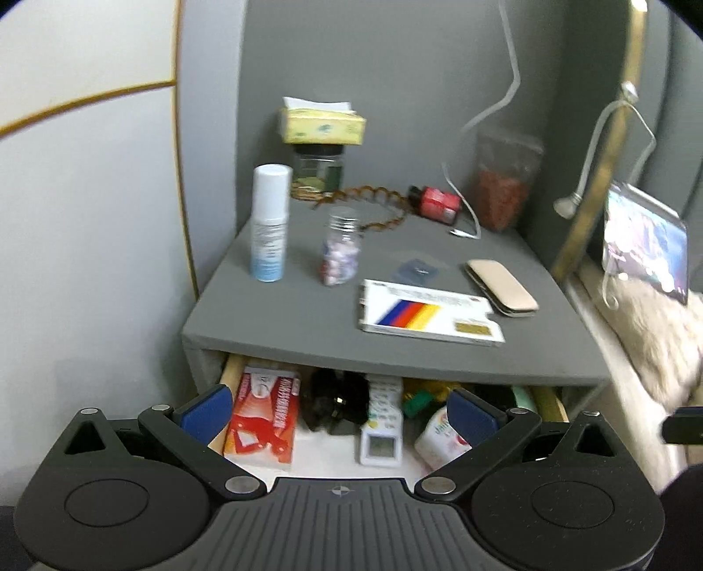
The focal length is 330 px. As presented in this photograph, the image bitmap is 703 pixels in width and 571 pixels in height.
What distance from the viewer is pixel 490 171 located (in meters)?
0.470

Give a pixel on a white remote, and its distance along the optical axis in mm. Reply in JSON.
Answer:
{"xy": [381, 424], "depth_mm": 343}

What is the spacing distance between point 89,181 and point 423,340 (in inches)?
15.01

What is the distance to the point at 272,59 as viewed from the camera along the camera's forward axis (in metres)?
0.418

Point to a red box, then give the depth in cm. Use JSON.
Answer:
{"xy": [264, 415], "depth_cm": 33.0}

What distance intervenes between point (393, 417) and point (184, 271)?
0.393 m

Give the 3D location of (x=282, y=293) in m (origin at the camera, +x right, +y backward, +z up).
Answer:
(-0.068, -0.325, 0.010)

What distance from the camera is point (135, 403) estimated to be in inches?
14.92

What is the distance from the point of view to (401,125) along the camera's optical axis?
47.8 cm

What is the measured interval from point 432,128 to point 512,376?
0.413 m

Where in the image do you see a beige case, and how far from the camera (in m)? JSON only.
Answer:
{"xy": [501, 288], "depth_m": 0.354}

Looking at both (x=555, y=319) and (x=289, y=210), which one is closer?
(x=555, y=319)

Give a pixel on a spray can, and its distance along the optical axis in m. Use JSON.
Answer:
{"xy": [270, 222], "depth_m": 0.285}

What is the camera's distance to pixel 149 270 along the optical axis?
391mm

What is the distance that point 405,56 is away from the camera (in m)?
0.404

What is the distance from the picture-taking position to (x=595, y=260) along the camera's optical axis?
1.258ft

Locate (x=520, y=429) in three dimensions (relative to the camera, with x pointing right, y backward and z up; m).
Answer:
(0.047, -0.076, -0.035)

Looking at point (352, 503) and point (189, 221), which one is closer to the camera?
point (352, 503)

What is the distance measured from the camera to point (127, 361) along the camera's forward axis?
36.0 centimetres

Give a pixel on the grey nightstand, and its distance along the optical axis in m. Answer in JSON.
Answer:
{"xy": [281, 321], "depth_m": 0.292}

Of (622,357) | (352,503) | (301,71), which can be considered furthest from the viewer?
(301,71)

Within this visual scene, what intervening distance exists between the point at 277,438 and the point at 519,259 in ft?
1.346
